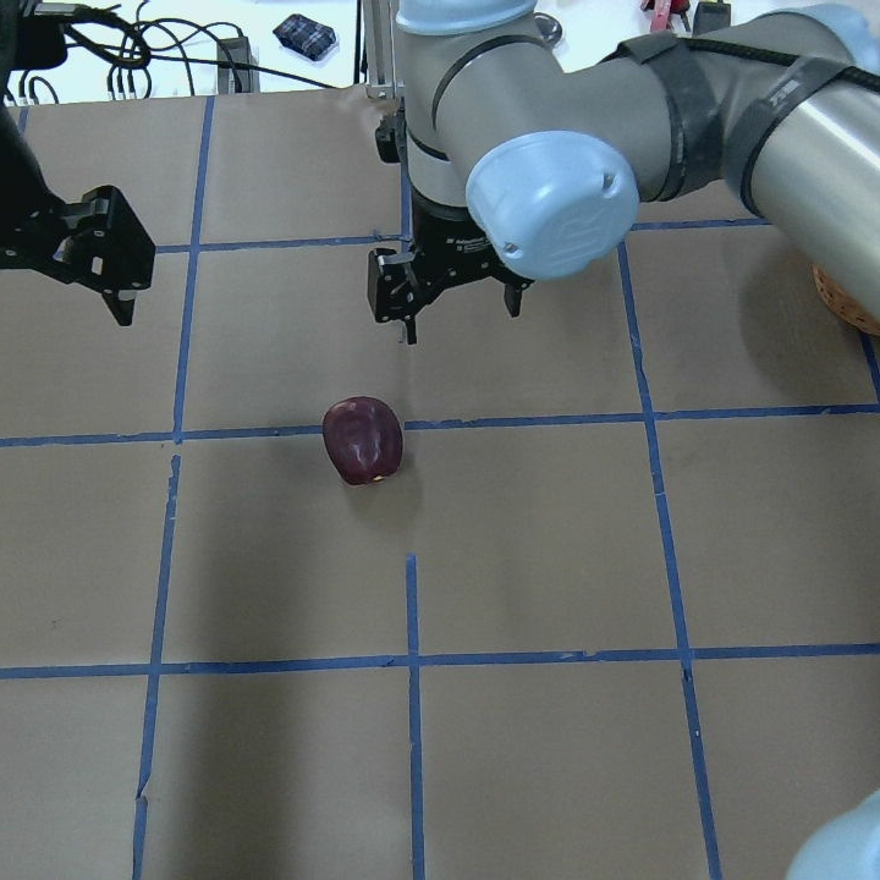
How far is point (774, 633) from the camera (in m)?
0.776
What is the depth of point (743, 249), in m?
0.948
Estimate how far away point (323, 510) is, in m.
0.851
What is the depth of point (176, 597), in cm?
82.3
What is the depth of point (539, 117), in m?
0.417
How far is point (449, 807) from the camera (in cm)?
72.8
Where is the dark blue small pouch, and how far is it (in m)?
(306, 37), 1.209 m
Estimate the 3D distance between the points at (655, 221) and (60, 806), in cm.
85.3
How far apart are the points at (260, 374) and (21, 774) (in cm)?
44.3
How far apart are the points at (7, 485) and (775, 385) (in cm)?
79.5
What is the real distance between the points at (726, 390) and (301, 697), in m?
0.522
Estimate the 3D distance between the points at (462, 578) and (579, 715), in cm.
16.1
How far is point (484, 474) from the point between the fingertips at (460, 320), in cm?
18.9
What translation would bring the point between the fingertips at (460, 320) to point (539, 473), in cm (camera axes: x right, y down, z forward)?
9.0, 13.6, 12.2
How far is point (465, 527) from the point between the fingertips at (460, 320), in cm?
21.4
